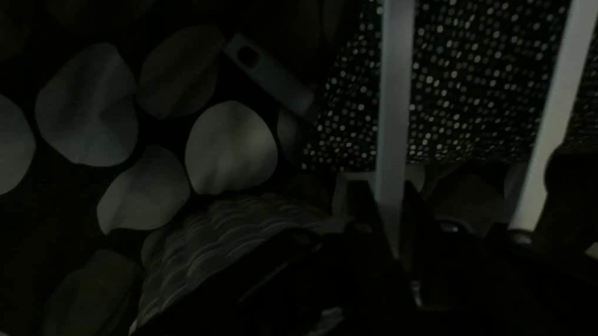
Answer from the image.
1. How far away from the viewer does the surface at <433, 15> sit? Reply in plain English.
I'd say 0.288 metres.
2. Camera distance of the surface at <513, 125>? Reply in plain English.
0.341 metres.
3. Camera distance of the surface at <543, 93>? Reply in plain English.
0.323 metres, roughly.
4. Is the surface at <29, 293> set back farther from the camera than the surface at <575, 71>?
Yes
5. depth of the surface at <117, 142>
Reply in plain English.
That's 0.299 metres.
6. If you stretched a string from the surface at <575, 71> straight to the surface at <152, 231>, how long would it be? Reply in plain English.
It comes to 0.318 metres.
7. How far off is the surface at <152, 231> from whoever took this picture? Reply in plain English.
It's roughly 0.366 metres from the lens.
